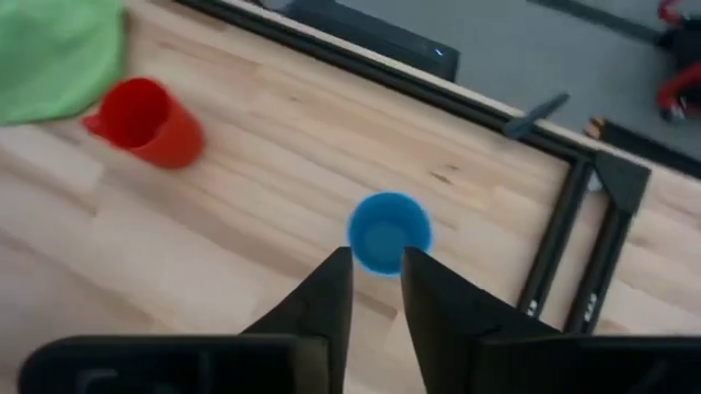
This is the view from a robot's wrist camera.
> Do I correct left or right to get aligned with the black frame rail @ 624,175?
Right
> Does the cup @ 142,120 lie on the left-hand or right-hand side of the gripper?
Left
> So how far away from us is the dark bar @ 553,242 in this picture?
16.0 inches
> Tool tip moves 7.1 inches along its heading. Still short of the cup @ 142,120 afterwards? (Y/N)
Y
> Along the approach direction, how far is the black frame rail @ 624,175 past the fingertips?
11.9 inches
> Work out how far left or right the dark bar @ 553,242 is from the claw.
Right: 8.8 inches
